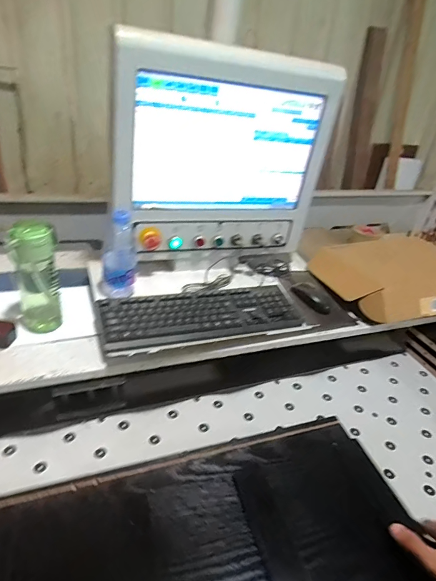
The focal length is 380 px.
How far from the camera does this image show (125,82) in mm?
684

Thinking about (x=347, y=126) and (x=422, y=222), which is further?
(x=347, y=126)

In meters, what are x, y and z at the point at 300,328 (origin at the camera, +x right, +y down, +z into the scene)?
(0.187, 0.085, 0.867)

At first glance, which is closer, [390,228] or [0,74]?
[0,74]

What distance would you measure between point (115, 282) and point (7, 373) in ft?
0.864

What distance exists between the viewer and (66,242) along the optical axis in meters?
1.326

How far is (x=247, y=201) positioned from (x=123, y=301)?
0.371 meters

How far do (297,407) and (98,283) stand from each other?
0.513 meters

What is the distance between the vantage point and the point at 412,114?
7.038ft

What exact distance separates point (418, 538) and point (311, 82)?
840 millimetres

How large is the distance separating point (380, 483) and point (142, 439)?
419 mm

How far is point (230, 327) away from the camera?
80.8 centimetres

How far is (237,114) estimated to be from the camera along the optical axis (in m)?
0.794

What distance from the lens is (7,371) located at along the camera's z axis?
0.678 metres

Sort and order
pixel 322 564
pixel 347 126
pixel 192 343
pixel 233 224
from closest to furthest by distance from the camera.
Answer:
pixel 322 564 < pixel 192 343 < pixel 233 224 < pixel 347 126

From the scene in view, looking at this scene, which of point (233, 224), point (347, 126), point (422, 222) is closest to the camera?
point (233, 224)

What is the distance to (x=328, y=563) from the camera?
1.663 feet

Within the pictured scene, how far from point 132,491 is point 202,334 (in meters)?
0.312

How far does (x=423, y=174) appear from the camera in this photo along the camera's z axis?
7.847ft

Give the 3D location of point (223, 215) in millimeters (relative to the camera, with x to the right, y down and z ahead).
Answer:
(14, -178, 907)

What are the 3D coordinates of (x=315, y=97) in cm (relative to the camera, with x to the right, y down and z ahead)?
(21.0, -41.7, 83.0)

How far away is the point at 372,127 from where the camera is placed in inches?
77.80
